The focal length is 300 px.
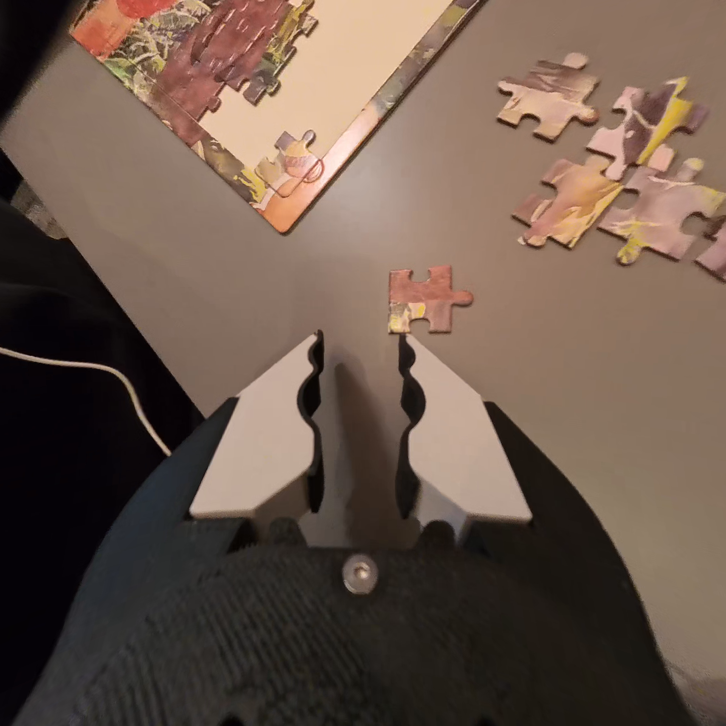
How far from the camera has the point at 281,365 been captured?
10.8 cm

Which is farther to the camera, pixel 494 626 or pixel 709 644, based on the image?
pixel 709 644

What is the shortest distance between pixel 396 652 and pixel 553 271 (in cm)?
15.3

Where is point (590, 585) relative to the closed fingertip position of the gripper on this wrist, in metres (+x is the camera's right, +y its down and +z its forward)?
(0.039, 0.052, -0.101)

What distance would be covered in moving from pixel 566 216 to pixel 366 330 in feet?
0.35

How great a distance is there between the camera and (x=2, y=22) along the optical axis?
251 mm

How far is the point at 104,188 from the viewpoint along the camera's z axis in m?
0.23

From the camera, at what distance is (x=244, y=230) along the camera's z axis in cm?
19.1

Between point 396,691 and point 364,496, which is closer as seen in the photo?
point 396,691

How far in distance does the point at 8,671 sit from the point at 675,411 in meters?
0.30

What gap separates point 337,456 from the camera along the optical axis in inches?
6.29

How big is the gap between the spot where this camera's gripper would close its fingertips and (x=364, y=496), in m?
0.08

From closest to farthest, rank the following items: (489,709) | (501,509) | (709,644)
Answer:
(489,709), (501,509), (709,644)

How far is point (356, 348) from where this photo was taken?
0.16 m

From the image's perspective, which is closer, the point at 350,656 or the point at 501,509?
the point at 350,656

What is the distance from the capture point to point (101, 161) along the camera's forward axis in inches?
9.21

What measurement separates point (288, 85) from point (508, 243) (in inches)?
6.78

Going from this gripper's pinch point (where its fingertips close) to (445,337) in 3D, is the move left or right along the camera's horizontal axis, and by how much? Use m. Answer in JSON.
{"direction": "right", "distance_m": 0.041}

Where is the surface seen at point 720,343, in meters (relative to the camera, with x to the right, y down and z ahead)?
(0.142, -0.008, 0.121)

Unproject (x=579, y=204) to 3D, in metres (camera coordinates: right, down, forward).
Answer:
(0.099, -0.073, 0.140)

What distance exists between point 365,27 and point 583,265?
0.19 meters

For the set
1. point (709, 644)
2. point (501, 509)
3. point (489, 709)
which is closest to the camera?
point (489, 709)

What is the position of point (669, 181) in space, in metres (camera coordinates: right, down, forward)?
(0.132, -0.078, 0.131)

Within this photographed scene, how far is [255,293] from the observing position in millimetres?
184

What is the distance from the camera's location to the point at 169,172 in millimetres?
213

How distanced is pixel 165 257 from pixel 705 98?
29.4cm
